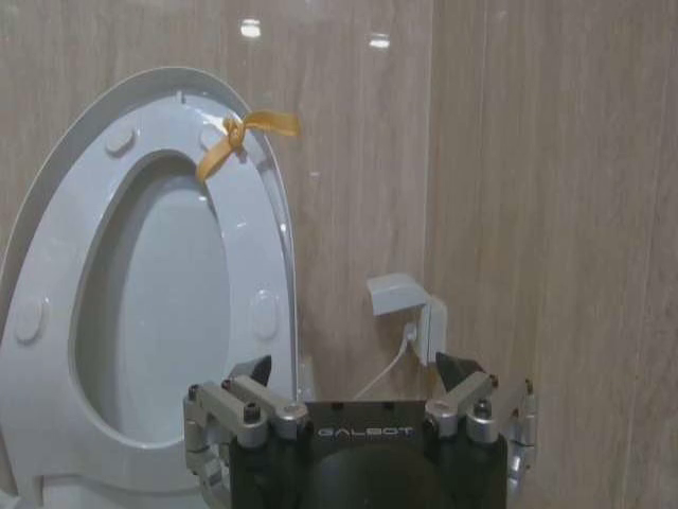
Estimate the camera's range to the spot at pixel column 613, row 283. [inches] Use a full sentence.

From the lens, the spot at pixel column 613, row 283 is about 12.2 inches away.

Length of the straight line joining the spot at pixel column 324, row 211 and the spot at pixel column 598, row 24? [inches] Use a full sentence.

A straight line from the spot at pixel column 324, row 211 to the spot at pixel column 598, row 24 would be 20.7 inches long.

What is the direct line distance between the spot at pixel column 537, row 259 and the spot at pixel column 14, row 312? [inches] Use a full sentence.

Measured point to point, the spot at pixel column 537, row 259 and the spot at pixel column 14, row 312 are 25.7 inches apart.

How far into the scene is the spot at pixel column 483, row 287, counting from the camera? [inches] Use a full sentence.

Along the camera's viewing axis, the spot at pixel column 483, row 287 is 21.9 inches out.

